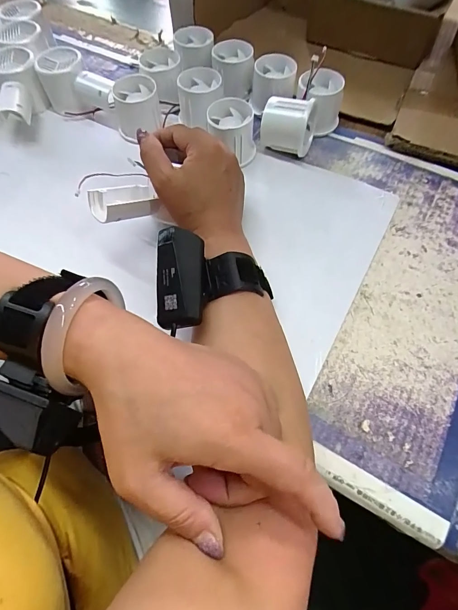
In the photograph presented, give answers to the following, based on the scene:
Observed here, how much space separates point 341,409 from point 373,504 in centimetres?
6.8

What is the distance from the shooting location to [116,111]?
41.6cm

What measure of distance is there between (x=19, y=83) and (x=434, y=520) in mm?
589

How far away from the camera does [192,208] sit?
294 millimetres

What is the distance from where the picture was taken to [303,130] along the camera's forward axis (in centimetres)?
37.8

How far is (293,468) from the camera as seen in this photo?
0.542 ft

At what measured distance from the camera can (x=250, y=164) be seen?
408 mm

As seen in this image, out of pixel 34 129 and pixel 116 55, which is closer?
pixel 34 129

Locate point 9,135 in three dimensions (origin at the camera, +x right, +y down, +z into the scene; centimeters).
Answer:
(-27.2, -20.9, 43.1)

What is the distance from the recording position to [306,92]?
1.271 ft

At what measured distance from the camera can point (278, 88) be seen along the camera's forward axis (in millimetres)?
424

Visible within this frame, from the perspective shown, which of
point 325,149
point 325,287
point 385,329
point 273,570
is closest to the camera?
point 273,570

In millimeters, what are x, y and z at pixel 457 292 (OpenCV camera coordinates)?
(214, -12, 326)

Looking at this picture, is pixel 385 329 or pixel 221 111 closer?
pixel 385 329

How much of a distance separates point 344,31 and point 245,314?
1.610 feet

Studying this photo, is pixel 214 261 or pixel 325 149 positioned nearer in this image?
pixel 214 261

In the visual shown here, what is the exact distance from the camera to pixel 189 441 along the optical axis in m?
0.159

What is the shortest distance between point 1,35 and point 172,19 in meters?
0.254

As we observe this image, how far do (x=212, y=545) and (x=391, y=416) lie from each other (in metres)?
0.177

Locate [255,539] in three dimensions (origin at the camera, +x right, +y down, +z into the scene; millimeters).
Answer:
(14, 120, 179)

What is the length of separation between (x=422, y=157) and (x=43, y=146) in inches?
17.69

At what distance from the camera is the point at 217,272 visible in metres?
0.271

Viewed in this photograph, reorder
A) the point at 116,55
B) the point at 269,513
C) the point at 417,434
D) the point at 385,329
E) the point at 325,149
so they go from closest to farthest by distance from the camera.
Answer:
the point at 269,513 < the point at 417,434 < the point at 385,329 < the point at 325,149 < the point at 116,55
